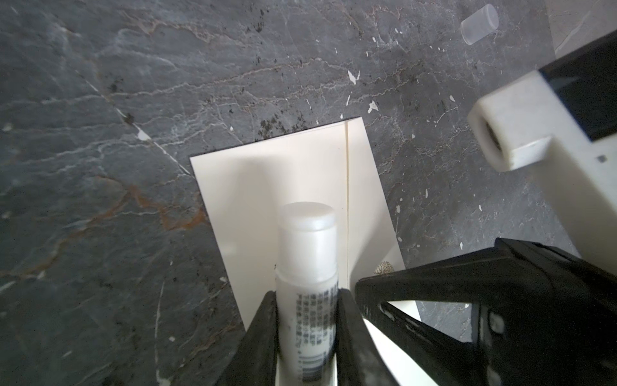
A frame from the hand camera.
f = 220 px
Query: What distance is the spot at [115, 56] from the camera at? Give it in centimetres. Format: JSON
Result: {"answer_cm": 8.9}
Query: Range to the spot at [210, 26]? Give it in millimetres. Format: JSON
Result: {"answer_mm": 109}
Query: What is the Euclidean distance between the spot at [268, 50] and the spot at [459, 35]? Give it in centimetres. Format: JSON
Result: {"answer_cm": 23.0}
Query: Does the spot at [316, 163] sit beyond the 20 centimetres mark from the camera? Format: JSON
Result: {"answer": false}
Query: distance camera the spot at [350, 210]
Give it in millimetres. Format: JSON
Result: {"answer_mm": 137}
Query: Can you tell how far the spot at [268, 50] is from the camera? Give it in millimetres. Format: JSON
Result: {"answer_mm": 123}
